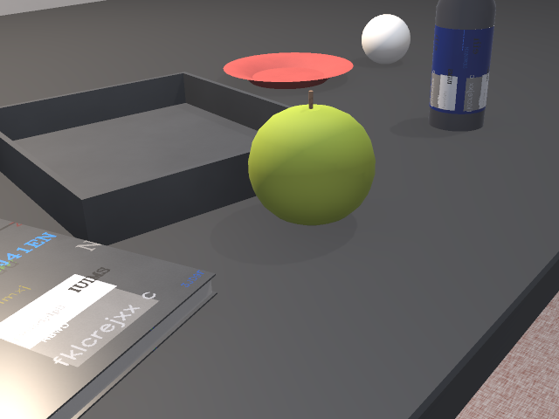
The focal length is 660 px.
- depth reading for the plate @ x=288, y=69: 75 centimetres.
- closer: the ball @ x=385, y=39 or the tray @ x=128, y=151: The tray.
- distance from camera to pixel x=124, y=176: 47 centimetres.
- depth to pixel x=516, y=41: 88 centimetres.
- estimated depth of pixel x=421, y=79: 71 centimetres.
